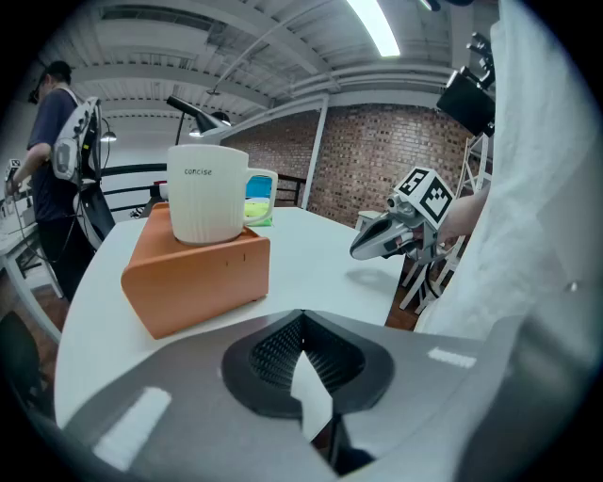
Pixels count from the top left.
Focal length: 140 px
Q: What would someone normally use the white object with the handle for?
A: Drinking hot beverages
Q: what is distance of the spot at (352, 161) to the camera
No need to be exact. Reply in plain English.
A: It's 2.0 m away.
Q: Which has the larger distance to the camera, the ribbed mug at (205, 203) or the spot at (327, 354)? Reply in plain English.
A: Farther: the ribbed mug at (205, 203)
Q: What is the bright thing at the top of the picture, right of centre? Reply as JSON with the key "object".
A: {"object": "ceiling light"}
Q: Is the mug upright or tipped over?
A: The mug is standing upright.
Q: Depth reading at the spot at (331, 205)? No need to be exact. Reply in plain English.
A: Depth: 2.4 m.
Q: How far into the scene is the block at (195, 274), counting from the camera? No need to be exact. Reply in plain English.
A: Estimated at 0.1 m.
